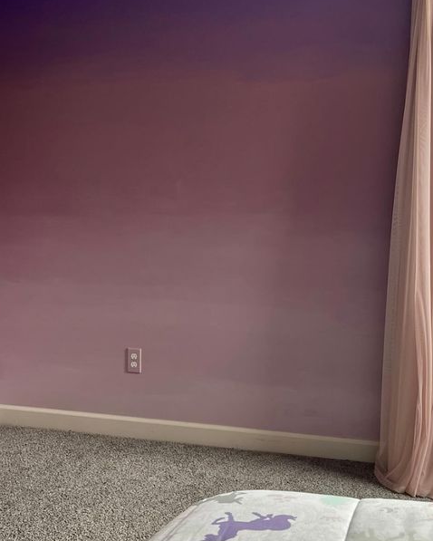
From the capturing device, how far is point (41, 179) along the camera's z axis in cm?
337

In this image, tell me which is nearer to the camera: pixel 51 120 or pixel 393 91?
pixel 393 91

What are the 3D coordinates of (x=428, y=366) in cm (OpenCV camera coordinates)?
(81, 36, 253)

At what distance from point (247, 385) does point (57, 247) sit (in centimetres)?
117

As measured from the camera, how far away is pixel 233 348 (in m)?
3.08

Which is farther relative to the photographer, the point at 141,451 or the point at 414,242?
the point at 141,451

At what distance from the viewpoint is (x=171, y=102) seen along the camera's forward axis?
3.13m

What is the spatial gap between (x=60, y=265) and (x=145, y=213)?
53 cm

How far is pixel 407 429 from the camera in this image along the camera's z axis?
8.55 ft

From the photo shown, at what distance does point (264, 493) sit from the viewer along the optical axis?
114 cm

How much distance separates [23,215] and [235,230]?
1.13m

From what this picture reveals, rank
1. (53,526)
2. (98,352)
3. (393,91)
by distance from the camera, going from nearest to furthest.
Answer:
(53,526) < (393,91) < (98,352)

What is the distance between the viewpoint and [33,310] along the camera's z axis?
11.2ft

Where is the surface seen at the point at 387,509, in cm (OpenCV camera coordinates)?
(27, 38, 106)

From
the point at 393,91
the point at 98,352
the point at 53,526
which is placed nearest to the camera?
the point at 53,526

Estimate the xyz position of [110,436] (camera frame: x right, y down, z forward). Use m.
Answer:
(-0.51, 0.80, 3.26)

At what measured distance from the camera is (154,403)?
3.22m

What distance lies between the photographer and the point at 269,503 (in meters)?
1.08

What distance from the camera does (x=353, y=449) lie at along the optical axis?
290cm

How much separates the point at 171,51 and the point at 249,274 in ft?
3.64

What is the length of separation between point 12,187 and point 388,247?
6.21 ft

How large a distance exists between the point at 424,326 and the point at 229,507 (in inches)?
65.4

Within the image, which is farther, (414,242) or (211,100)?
(211,100)
